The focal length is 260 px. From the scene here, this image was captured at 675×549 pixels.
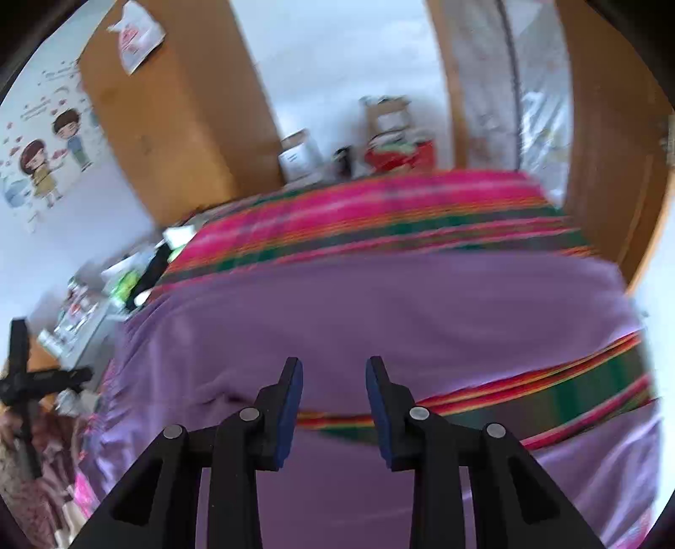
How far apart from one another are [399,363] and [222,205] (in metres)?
1.140

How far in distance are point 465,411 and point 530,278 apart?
0.505 feet

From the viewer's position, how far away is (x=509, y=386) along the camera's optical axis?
17.5 cm

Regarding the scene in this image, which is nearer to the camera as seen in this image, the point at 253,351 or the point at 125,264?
the point at 253,351

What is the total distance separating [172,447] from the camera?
5.6 cm

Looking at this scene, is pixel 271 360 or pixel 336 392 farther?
pixel 271 360

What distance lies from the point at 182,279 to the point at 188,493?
1.484 ft

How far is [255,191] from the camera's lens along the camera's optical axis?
1.168m

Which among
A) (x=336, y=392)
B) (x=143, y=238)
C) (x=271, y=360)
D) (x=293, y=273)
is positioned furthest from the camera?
(x=143, y=238)

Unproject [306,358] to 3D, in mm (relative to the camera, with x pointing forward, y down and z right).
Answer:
(241, 59, -27)

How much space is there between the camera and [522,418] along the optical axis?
0.503 feet

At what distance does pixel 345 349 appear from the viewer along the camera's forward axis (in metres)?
0.238

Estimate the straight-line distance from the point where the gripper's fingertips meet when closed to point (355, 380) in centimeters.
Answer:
9.5

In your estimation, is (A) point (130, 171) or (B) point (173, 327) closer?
(B) point (173, 327)

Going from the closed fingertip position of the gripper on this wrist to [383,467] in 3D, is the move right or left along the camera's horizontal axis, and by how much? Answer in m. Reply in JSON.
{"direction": "right", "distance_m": 0.034}

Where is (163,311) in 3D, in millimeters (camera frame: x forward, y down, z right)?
(348, 25, -276)

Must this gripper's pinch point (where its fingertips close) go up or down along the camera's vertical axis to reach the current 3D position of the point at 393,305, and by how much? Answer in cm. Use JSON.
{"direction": "up", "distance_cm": 2.7}

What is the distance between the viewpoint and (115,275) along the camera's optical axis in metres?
0.729

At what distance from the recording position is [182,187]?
3.488 ft

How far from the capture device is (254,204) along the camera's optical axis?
0.549m

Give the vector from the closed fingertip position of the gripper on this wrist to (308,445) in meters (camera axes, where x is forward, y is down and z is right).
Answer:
(0.056, 0.085, -0.023)

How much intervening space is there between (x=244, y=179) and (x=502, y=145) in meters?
1.498

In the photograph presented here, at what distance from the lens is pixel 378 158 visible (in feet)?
3.432

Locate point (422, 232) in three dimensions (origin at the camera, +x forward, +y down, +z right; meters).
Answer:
(0.337, -0.088, 0.120)

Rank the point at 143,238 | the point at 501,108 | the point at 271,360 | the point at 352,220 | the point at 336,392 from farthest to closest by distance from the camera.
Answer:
1. the point at 143,238
2. the point at 501,108
3. the point at 352,220
4. the point at 271,360
5. the point at 336,392

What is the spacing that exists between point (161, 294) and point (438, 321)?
18.21 inches

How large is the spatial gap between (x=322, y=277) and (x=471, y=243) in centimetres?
19.8
